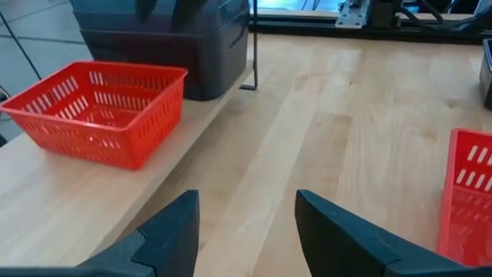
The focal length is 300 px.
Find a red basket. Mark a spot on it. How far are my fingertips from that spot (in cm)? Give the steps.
Where the fingertips would meet: pixel (248, 205), depth ≈ 11.0 cm
Red basket: pixel (98, 114), depth ≈ 37.6 cm
Forward = object depth − fingertip depth = 37.6 − 11.0 = 26.6 cm
Right of the fingertips ≈ -16.1 cm
Down from the fingertips ≈ -6.6 cm
Total distance = √(forward² + right² + down²) = √(26.6² + (-16.1)² + (-6.6)²) = 31.8 cm
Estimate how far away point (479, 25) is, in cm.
51.5
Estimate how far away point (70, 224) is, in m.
0.244
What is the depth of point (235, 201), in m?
0.306
